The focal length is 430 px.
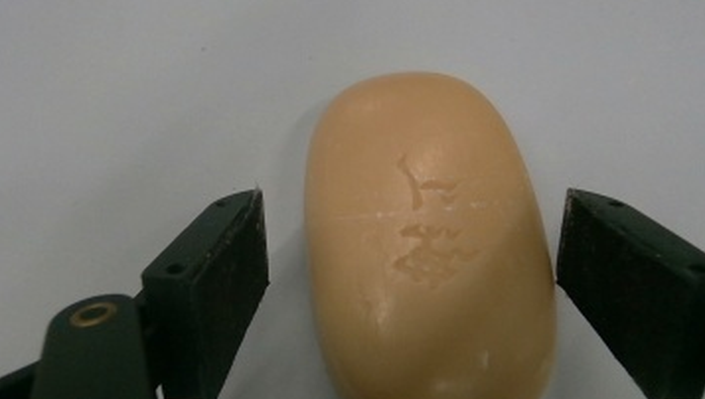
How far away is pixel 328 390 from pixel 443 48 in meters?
0.111

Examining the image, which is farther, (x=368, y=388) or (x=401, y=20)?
(x=401, y=20)

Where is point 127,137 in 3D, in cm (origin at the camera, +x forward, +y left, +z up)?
(13.5, 7.0, 1.9)

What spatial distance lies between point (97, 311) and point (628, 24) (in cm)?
17.3

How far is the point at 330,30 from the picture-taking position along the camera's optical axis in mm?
146

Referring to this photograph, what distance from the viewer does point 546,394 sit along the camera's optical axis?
0.107m

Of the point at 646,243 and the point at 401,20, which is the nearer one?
the point at 646,243

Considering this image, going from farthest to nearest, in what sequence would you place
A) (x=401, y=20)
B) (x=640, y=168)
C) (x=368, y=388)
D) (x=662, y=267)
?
(x=401, y=20) → (x=640, y=168) → (x=368, y=388) → (x=662, y=267)

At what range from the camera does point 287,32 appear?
0.482 feet

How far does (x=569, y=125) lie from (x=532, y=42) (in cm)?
3.3

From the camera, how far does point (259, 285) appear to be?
0.102 m

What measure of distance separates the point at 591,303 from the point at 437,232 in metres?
0.034

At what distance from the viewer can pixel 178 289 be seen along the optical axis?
0.065m

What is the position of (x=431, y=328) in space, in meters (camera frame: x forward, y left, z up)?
(0.091, -0.017, -0.027)

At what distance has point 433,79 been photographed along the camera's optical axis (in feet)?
0.382

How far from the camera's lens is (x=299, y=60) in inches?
5.62

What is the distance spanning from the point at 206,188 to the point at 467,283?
0.080m

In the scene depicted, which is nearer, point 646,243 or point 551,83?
point 646,243

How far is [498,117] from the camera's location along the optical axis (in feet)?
0.375

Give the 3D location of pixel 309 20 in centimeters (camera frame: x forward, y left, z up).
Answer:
(14.8, 1.5, 6.2)

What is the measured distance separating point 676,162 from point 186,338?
141 millimetres

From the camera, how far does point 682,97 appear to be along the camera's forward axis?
133 millimetres

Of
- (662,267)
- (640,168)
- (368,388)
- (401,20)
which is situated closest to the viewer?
(662,267)
